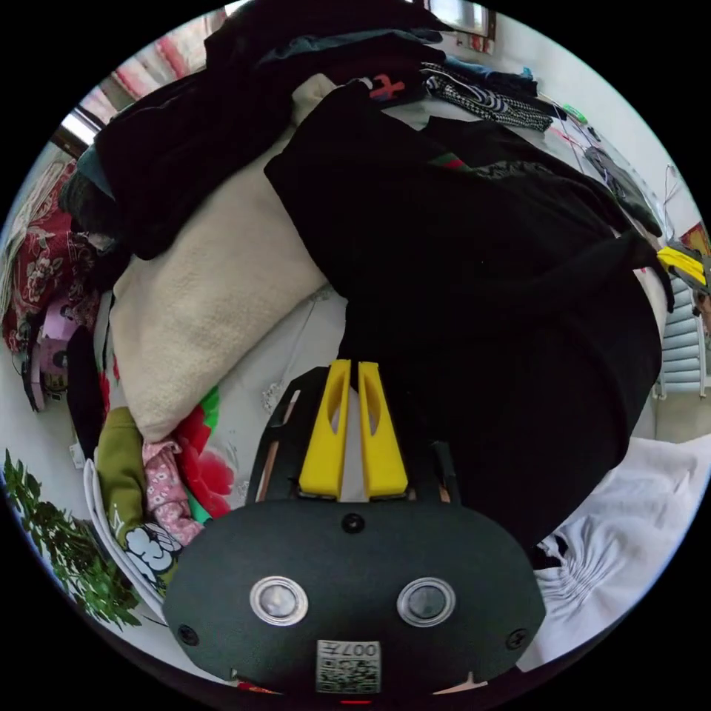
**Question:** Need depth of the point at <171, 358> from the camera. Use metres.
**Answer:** 0.199

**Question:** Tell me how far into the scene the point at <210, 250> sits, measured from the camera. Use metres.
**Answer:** 0.202

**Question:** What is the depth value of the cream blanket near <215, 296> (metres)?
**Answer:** 0.197

